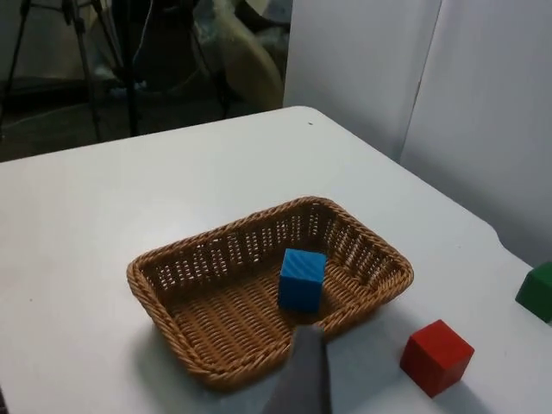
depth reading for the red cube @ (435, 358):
53.5 centimetres
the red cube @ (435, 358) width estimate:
7.0 centimetres
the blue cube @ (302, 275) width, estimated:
4.7 centimetres
